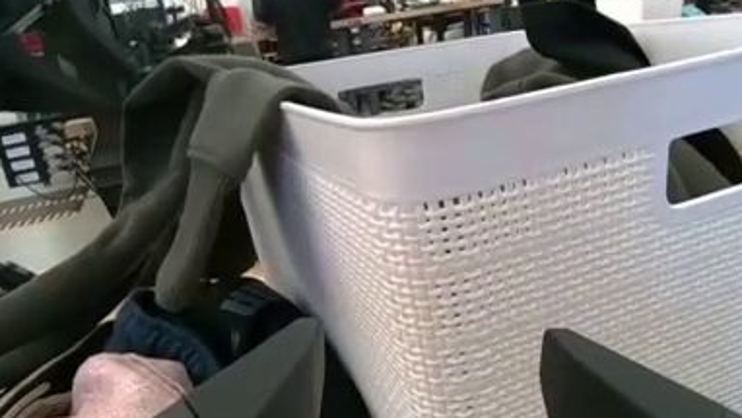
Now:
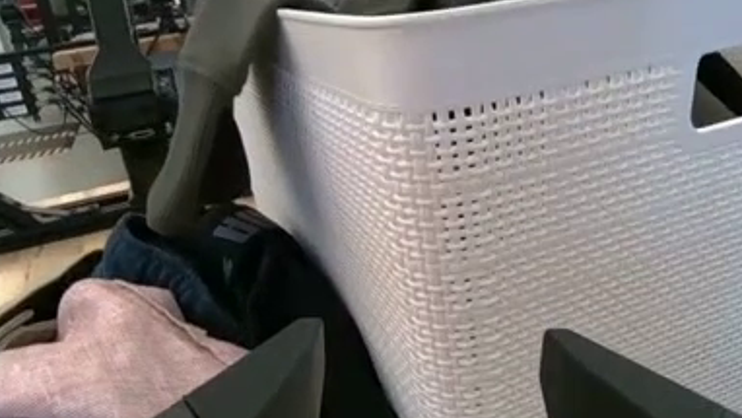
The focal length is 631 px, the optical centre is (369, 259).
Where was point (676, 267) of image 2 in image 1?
[664, 334]
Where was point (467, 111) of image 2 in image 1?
[455, 200]
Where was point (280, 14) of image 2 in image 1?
[283, 107]
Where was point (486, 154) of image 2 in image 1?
[475, 238]
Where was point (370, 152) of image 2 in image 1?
[368, 237]
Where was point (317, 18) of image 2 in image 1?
[318, 116]
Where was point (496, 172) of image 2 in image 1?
[485, 253]
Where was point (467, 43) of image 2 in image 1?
[453, 141]
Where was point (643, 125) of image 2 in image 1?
[622, 205]
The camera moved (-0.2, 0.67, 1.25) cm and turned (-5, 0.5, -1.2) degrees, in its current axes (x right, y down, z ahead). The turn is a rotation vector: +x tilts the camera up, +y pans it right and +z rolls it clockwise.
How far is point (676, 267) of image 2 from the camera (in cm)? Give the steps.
In image 1: (664, 334)
Lens distortion: small
With the camera's turn undone = (664, 334) rotated by (5, -0.5, 1.2) degrees = (654, 284)
Disparity in x = 654 - 676 = -22 px
Pixels from centre = 654 - 369 = 285 px
Depth = (focal length · move right - pixels from centre · move ahead) / disparity = (631 · (-0.2) - 285 · 1.25) / (-22) = (-126.2 - 356.25) / (-22) = -482.45 / (-22) = 21.9 cm
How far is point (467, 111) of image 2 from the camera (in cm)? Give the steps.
In image 1: (455, 200)
Lens distortion: small
With the camera's turn undone = (455, 200) rotated by (5, -0.5, 1.2) degrees = (452, 146)
Disparity in y = 146 - 111 = 35 px
Pixels from centre = 146 - 259 = -113 px
Depth = (focal length · move down - pixels from centre · move ahead) / disparity = (631 · 0.67 - (-113) · 1.25) / 35 = (422.77 - (-141.25)) / 35 = 564.02 / 35 = 16.1 cm
